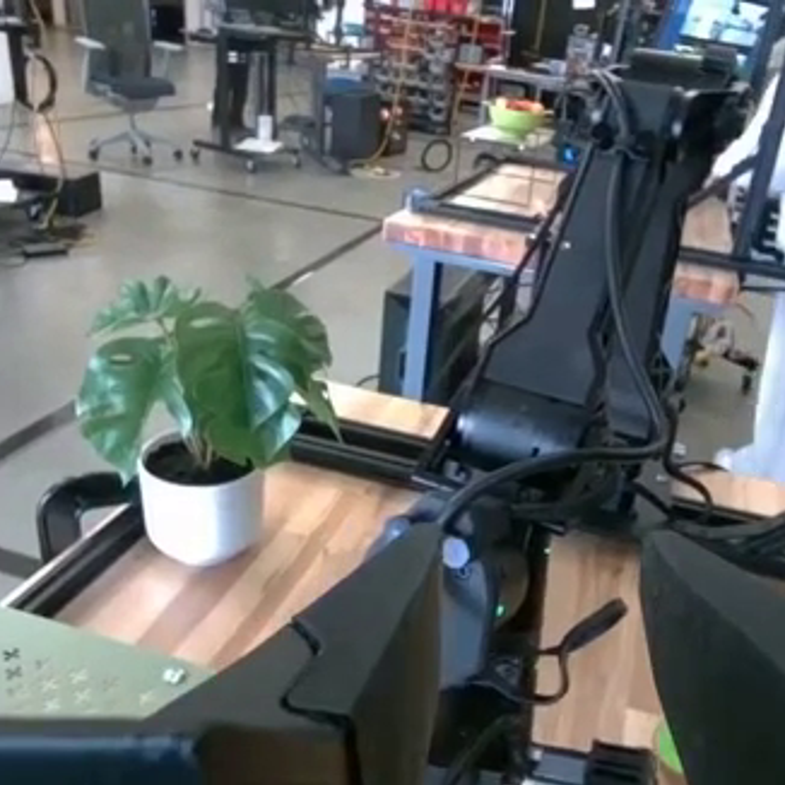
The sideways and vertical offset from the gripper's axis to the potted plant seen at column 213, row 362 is 17.9 cm to the left and 6.9 cm down.
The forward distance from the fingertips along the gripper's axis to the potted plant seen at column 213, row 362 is 39.4 cm.
